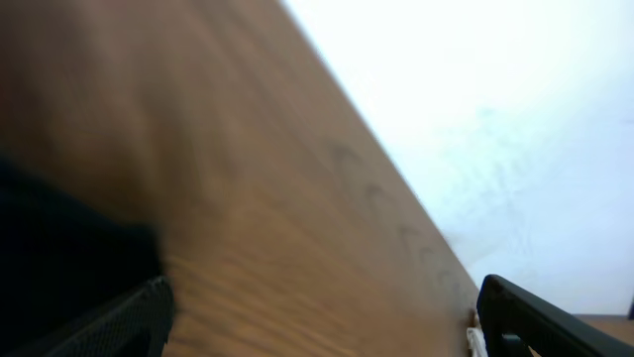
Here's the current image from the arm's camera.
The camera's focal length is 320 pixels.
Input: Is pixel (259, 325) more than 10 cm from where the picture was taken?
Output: yes
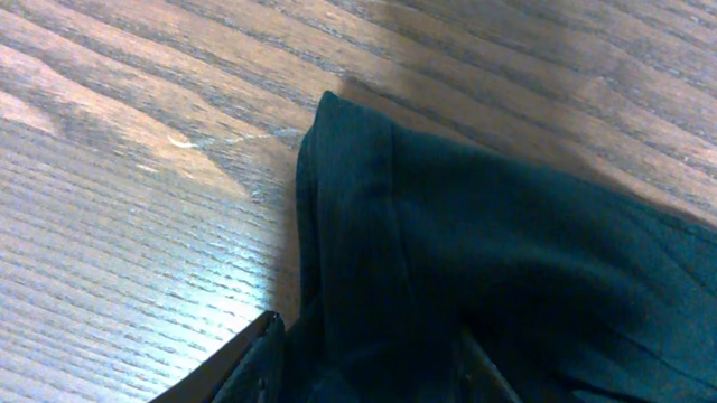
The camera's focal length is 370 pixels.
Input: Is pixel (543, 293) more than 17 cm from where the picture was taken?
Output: no
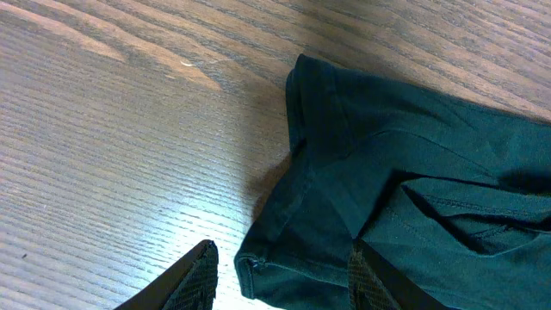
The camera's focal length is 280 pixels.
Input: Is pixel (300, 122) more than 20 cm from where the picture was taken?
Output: no
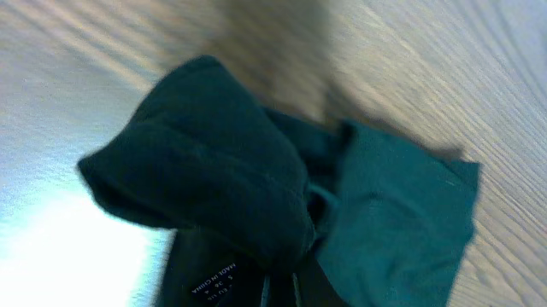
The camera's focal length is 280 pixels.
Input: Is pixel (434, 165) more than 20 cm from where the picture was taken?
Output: yes
